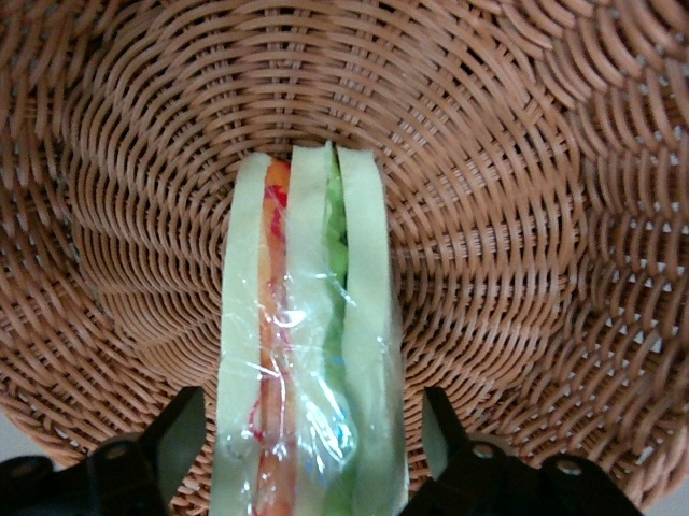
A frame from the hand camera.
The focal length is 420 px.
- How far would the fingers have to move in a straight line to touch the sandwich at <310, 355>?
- The sandwich at <310, 355> is 5.7 cm away.
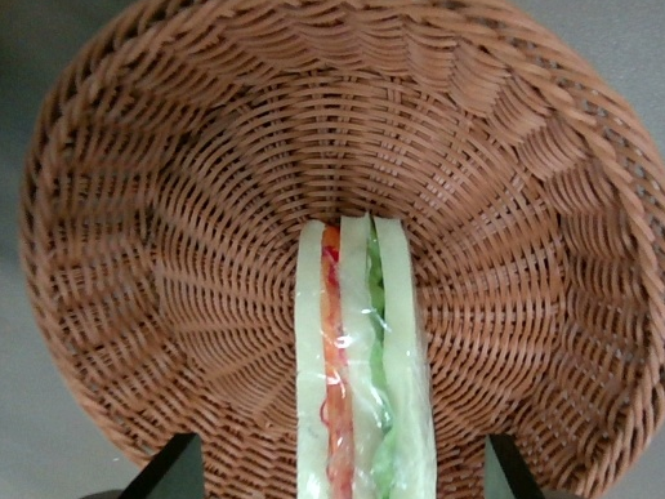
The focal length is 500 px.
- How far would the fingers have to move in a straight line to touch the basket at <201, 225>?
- The basket at <201, 225> is 14.2 cm away.
